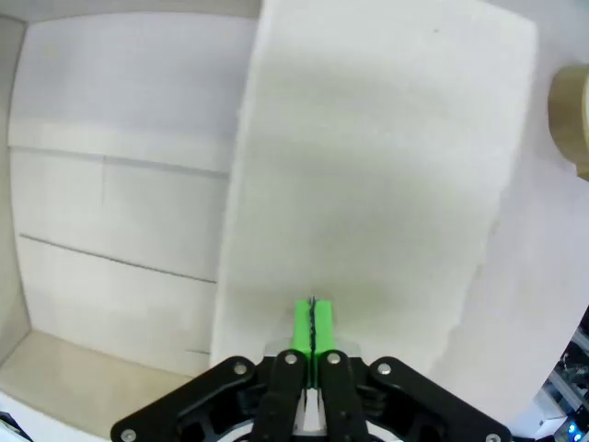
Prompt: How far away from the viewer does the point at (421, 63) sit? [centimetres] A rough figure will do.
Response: ~14 centimetres

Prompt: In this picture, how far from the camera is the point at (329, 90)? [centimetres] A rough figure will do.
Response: ~14 centimetres

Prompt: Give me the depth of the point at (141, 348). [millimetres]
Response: ~304 millimetres

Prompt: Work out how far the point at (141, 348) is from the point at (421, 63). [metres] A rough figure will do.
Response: ~0.35 metres

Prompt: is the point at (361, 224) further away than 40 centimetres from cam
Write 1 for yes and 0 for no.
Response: 0

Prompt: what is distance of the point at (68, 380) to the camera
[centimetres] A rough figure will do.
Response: ~26 centimetres

